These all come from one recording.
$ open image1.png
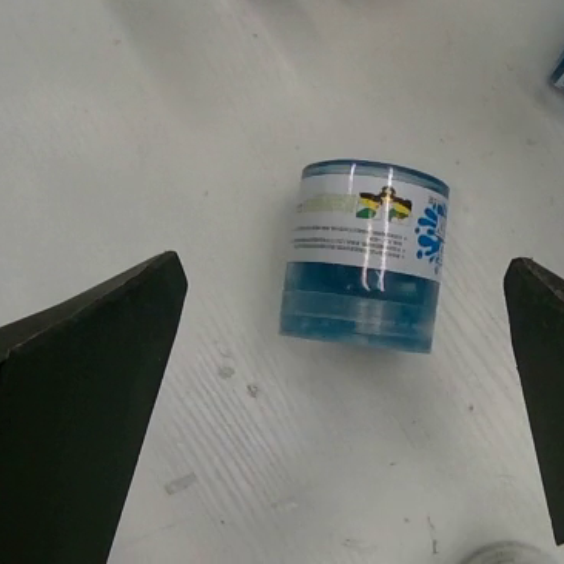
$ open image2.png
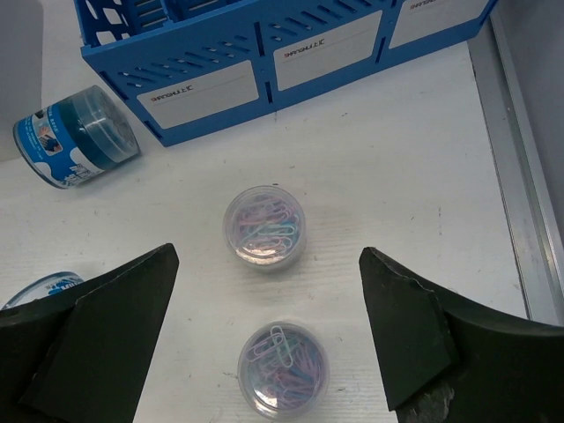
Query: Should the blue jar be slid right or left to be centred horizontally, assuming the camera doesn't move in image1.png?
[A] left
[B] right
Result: A
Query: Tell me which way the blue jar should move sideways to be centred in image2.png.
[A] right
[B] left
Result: A
